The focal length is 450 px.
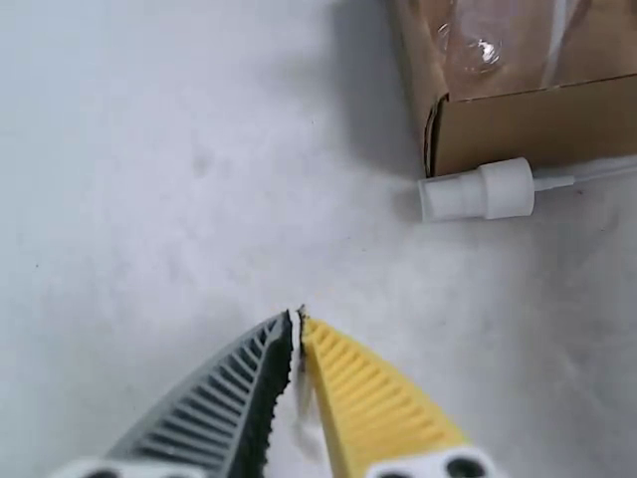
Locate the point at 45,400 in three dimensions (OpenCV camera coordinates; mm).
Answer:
(-109, 63, 178)

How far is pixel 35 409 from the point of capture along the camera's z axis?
0.581 feet

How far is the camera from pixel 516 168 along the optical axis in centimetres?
16.2

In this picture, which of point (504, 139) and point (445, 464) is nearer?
point (445, 464)

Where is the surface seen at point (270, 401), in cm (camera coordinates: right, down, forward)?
(-1.2, 3.7, 10.4)

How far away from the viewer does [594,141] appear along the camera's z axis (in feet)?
0.547

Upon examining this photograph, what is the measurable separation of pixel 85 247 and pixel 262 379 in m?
0.141

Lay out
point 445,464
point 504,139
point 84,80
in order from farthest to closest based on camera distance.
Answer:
point 84,80 > point 504,139 > point 445,464

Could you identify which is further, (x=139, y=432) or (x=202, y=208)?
(x=202, y=208)

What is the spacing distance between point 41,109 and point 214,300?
16.1 cm

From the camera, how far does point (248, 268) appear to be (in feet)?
0.610

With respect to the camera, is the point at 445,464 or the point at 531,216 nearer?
the point at 445,464

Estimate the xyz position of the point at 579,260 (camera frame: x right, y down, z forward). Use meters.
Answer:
(0.094, 0.007, 0.164)

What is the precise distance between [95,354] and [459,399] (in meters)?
0.141

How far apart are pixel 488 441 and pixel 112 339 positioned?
14.6cm

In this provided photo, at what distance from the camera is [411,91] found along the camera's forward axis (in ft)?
0.636

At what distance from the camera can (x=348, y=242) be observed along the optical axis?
0.599 ft

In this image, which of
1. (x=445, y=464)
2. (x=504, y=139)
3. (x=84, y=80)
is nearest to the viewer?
(x=445, y=464)

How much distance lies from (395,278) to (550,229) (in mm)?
61

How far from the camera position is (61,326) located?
0.190 m

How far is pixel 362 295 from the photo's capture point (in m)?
0.173

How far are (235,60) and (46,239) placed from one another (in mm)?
128

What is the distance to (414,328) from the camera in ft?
0.539
